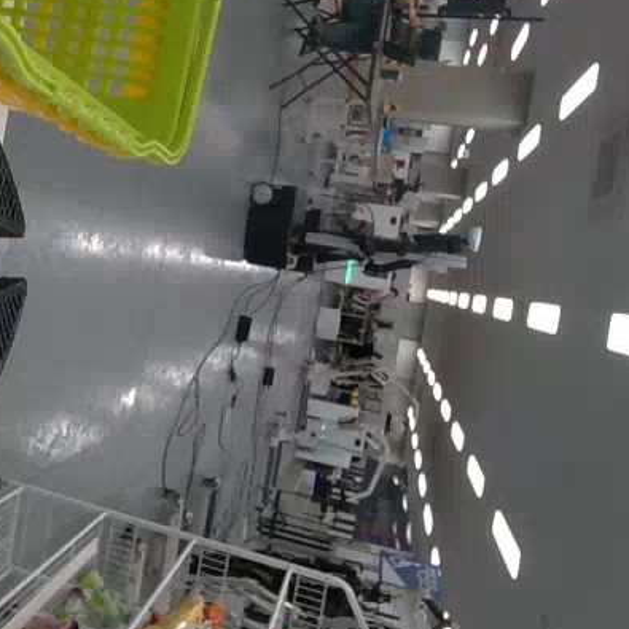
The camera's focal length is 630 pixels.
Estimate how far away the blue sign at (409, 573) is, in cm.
586.0
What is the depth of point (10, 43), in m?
0.229
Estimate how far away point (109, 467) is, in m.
2.765
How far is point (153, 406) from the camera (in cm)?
320.2
